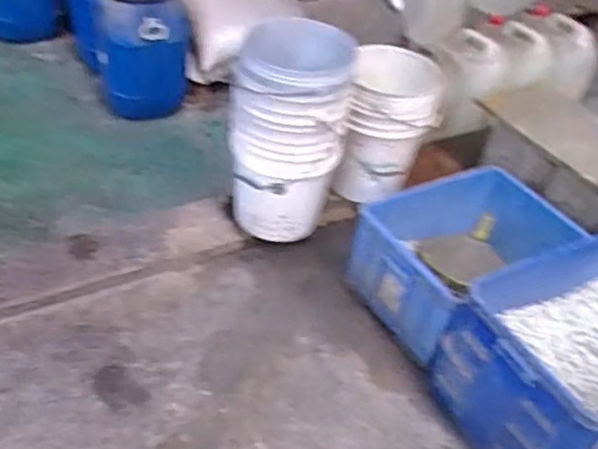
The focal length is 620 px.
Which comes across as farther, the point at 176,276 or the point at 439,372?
the point at 176,276

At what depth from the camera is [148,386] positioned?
157.3 cm

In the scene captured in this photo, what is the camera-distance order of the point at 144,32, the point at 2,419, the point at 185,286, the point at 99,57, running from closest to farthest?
the point at 2,419 → the point at 185,286 → the point at 144,32 → the point at 99,57

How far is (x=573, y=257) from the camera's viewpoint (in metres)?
1.753

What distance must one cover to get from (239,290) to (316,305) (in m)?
0.239

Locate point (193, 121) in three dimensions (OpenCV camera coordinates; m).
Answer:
(-0.462, -0.438, 2.701)

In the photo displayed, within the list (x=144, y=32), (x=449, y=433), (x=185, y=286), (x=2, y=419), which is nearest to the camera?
(x=2, y=419)

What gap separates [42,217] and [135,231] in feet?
1.346

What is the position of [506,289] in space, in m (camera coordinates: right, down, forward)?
(0.547, 0.179, 1.708)

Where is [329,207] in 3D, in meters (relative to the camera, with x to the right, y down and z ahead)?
(0.101, -0.055, 2.198)

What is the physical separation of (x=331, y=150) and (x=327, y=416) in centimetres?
75.3

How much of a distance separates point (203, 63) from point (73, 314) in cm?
132.7

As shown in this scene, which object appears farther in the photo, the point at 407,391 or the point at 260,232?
the point at 260,232

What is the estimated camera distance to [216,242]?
2.015 meters

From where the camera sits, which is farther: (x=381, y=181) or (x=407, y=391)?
(x=381, y=181)

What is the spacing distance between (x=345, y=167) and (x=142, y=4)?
1.036 m

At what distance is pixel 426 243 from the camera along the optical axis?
2.007m

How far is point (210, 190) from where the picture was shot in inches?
103.24

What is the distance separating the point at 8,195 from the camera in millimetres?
2262

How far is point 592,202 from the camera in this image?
206.7cm

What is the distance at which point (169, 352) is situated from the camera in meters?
1.636

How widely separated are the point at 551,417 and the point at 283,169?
92.8cm

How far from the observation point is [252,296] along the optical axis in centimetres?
187.7
